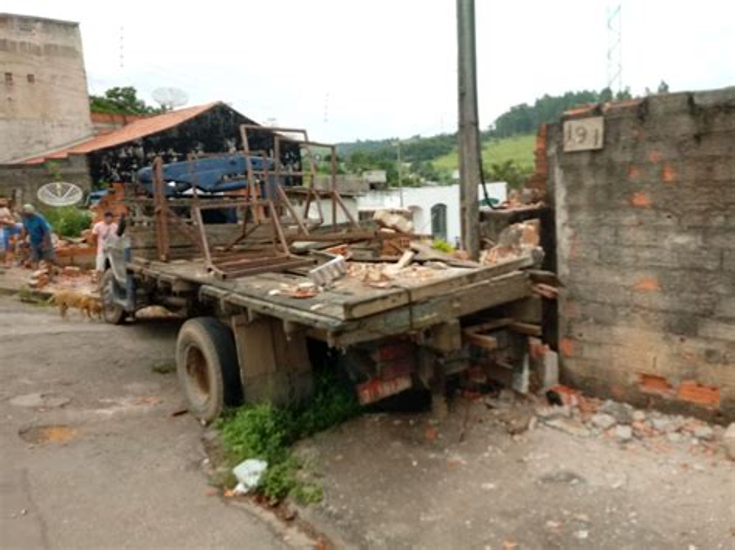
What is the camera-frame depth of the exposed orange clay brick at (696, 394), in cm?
391.3
